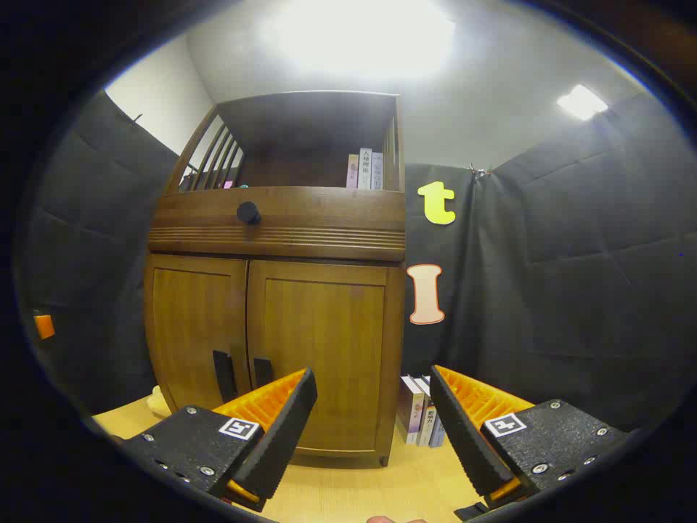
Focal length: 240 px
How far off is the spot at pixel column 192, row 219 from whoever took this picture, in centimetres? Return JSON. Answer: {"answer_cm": 30.4}
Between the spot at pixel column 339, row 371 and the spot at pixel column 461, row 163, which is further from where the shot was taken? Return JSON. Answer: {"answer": "spot at pixel column 461, row 163"}
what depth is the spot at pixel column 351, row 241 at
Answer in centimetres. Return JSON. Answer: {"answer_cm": 29.2}
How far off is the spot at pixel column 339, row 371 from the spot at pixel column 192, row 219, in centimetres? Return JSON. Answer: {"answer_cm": 33.7}
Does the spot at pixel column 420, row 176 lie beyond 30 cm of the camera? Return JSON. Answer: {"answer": true}
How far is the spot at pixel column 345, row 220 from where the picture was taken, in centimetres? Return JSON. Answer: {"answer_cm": 29.9}
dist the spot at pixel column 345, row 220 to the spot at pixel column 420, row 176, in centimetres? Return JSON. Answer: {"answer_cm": 67.9}
